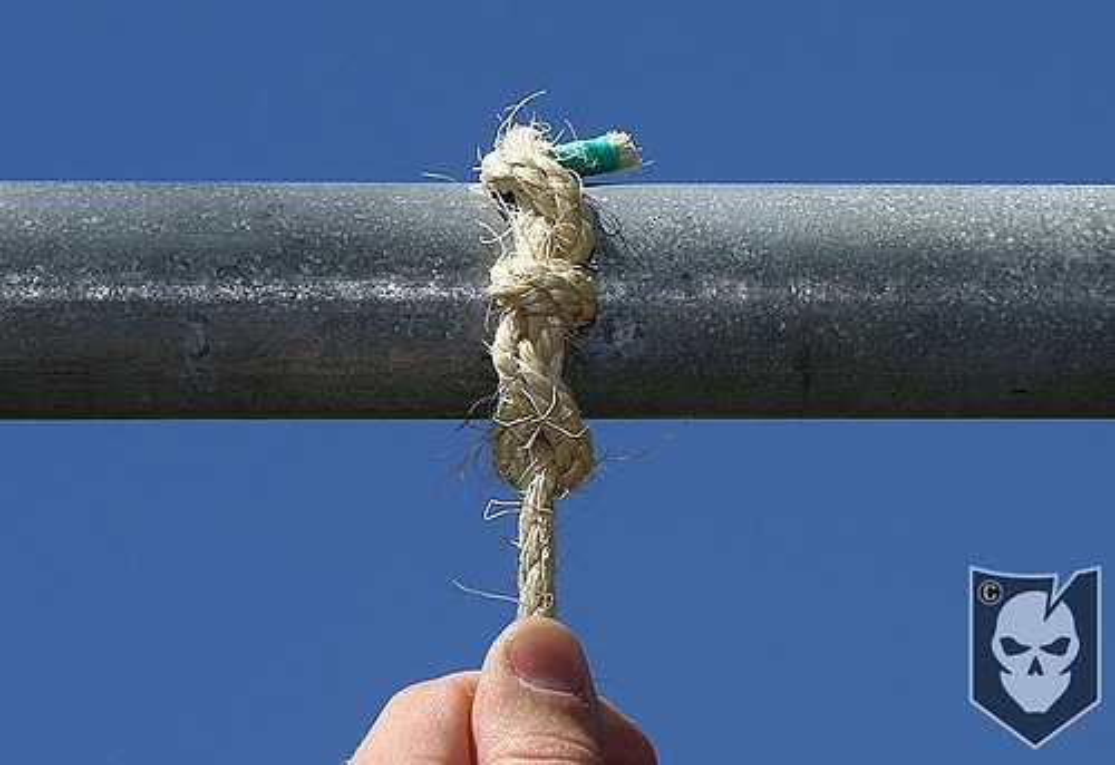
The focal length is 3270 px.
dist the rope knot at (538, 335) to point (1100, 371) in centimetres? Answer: 11cm
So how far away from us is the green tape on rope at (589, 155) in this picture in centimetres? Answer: 69cm
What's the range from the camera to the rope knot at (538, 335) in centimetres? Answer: 63cm
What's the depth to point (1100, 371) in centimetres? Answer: 63cm
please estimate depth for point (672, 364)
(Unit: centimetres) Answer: 62cm
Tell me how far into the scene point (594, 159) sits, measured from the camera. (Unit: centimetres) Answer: 69cm
